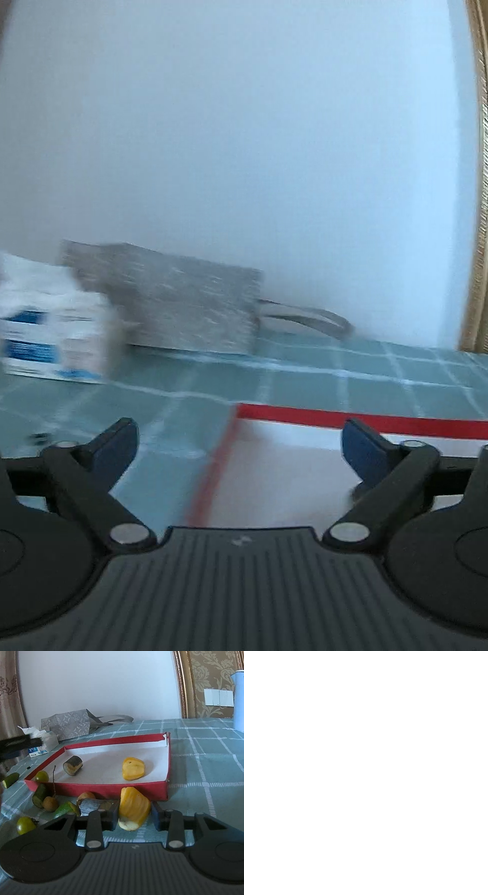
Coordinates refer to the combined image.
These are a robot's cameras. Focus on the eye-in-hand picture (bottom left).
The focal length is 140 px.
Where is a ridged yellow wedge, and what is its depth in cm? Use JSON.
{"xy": [133, 808], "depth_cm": 12.8}
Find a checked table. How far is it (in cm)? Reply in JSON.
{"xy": [224, 782], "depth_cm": 19.5}
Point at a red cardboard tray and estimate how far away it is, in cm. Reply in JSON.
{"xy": [163, 771], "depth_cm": 24.8}
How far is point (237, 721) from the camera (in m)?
0.382
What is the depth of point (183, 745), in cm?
33.2
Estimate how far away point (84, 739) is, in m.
0.537
